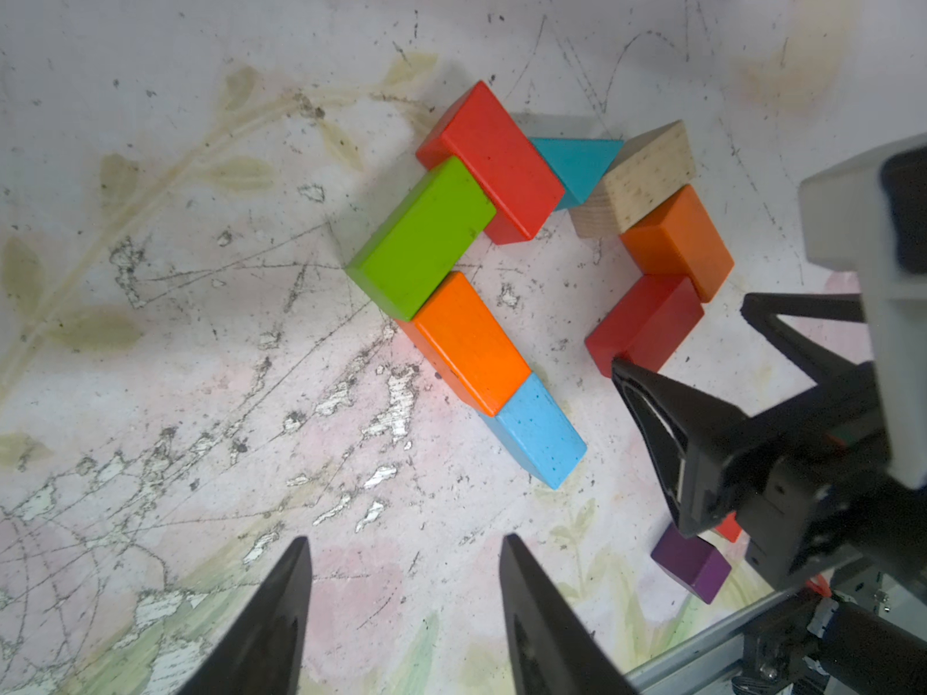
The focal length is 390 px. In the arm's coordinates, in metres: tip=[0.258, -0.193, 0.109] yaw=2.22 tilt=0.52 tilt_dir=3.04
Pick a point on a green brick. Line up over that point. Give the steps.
Green brick: pixel (423, 237)
Where the gripper would land: (333, 433)
Offset right in the picture ≈ 0.031 m
Offset up in the picture ≈ 0.082 m
Picture right, in the arm's axes = (cos(yaw), sin(yaw)) = (cos(2.22), sin(2.22)) = (-0.605, 0.797)
Picture up, in the arm's axes = (-sin(yaw), cos(yaw)) = (-0.797, -0.605)
Move = offset right · picture right + offset up · picture up = 0.031 · (-0.605, 0.797) + 0.082 · (-0.797, -0.605) = (-0.084, -0.025) m
Target = tip + move = (0.258, -0.193) + (-0.084, -0.025) = (0.174, -0.218) m
Length of the move = √((-0.084)² + (-0.025)²) = 0.088 m
Lined up already (within 0.02 m)? 0.088 ≥ 0.02, so no
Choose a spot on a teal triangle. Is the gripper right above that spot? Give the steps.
Teal triangle: pixel (578, 160)
Where the gripper would land: (333, 433)
Offset right in the picture ≈ 0.108 m
Offset up in the picture ≈ 0.118 m
Picture right, in the arm's axes = (cos(yaw), sin(yaw)) = (cos(2.22), sin(2.22)) = (-0.605, 0.797)
Picture up, in the arm's axes = (-sin(yaw), cos(yaw)) = (-0.797, -0.605)
Move = offset right · picture right + offset up · picture up = 0.108 · (-0.605, 0.797) + 0.118 · (-0.797, -0.605) = (-0.159, 0.015) m
Target = tip + move = (0.258, -0.193) + (-0.159, 0.015) = (0.099, -0.178) m
Length of the move = √((-0.159)² + 0.015²) = 0.160 m
Lined up (within 0.02 m)? 0.160 ≥ 0.02, so no
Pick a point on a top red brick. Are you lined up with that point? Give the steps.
Top red brick: pixel (478, 134)
Where the gripper would land: (333, 433)
Offset right in the picture ≈ 0.055 m
Offset up in the picture ≈ 0.122 m
Picture right, in the arm's axes = (cos(yaw), sin(yaw)) = (cos(2.22), sin(2.22)) = (-0.605, 0.797)
Picture up, in the arm's axes = (-sin(yaw), cos(yaw)) = (-0.797, -0.605)
Move = offset right · picture right + offset up · picture up = 0.055 · (-0.605, 0.797) + 0.122 · (-0.797, -0.605) = (-0.131, -0.030) m
Target = tip + move = (0.258, -0.193) + (-0.131, -0.030) = (0.127, -0.223) m
Length of the move = √((-0.131)² + (-0.030)²) = 0.134 m
Lined up (within 0.02 m)? 0.134 ≥ 0.02, so no
